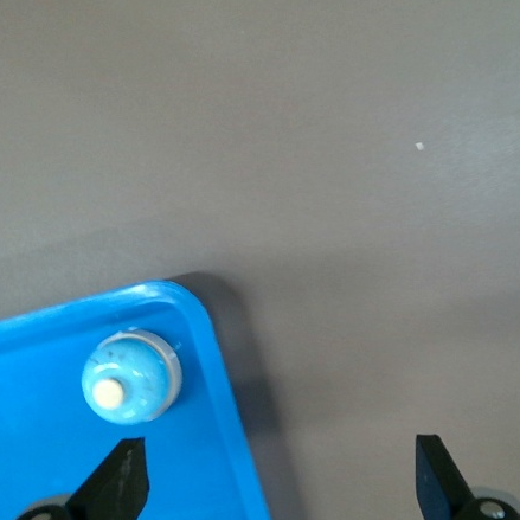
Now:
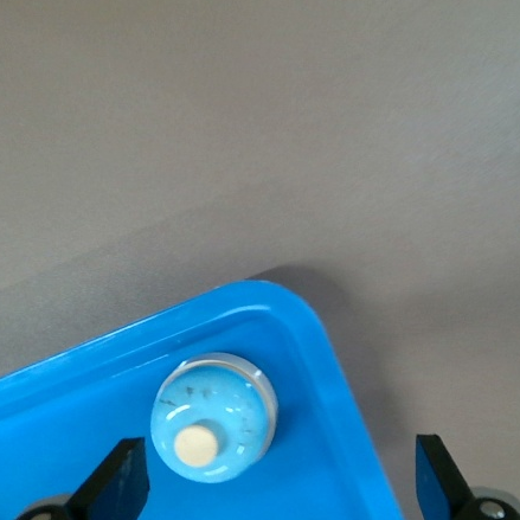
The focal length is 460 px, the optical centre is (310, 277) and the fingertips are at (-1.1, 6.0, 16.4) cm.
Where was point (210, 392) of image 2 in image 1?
[124, 358]
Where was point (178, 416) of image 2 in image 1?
[101, 371]
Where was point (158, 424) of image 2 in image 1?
[87, 376]
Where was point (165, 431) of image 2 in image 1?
[90, 381]
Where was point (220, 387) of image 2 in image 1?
[133, 356]
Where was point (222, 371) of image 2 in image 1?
[140, 344]
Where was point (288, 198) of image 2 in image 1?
[205, 221]
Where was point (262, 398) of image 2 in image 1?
[166, 368]
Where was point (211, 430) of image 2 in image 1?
[121, 384]
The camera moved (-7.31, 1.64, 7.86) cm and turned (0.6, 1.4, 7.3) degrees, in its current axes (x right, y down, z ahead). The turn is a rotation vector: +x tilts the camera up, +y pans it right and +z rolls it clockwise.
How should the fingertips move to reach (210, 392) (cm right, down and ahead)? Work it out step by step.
Match in image 1: (124, 358)
Lens distortion: small
With the camera's turn undone = (124, 358) rotated by (-0.6, -1.4, -7.3) degrees = (123, 388)
Disparity in x = 123 − 210 = -87 px
Pixels from centre = 123 − 310 = -187 px
Depth = (focal length × move right − pixels from centre × move ahead) / disparity = (460 × (-7.31) − (-187) × 7.86) / (-87) = (-3362.6 − (-1469.82)) / (-87) = -1892.78 / (-87) = 21.8 cm
Right of the camera = (x − centre x) × depth / focal length = (210 − 310) × 21.8 / 460 = -4.7 cm
Down from the camera = (y − centre y) × depth / focal length = (392 − 277) × 21.8 / 460 = 5.5 cm
Offset = (right, down, depth) − fingertips = (-4.7, 5.5, 21.8) − (-1.1, 6.0, 16.4) = (-3.6, -0.5, 5.4) cm
Between the fingers? no
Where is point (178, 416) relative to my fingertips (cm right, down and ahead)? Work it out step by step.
Match in image 1: (101, 371)
Lens distortion: small
With the camera's turn undone = (101, 371) rotated by (-0.6, -1.4, -7.3) degrees = (101, 404)
Disparity in x = 101 − 178 = -77 px
Pixels from centre = 101 − 310 = -209 px
Depth = (focal length × move right − pixels from centre × move ahead) / disparity = (460 × (-7.31) − (-209) × 7.86) / (-77) = (-3362.6 − (-1642.74)) / (-77) = -1719.86 / (-77) = 22.3 cm
Right of the camera = (x − centre x) × depth / focal length = (178 − 310) × 22.3 / 460 = -6.4 cm
Down from the camera = (y − centre y) × depth / focal length = (416 − 277) × 22.3 / 460 = 6.7 cm
Offset = (right, down, depth) − fingertips = (-6.4, 6.7, 22.3) − (-1.1, 6.0, 16.4) = (-5.3, 0.7, 5.9) cm
Between the fingers? no
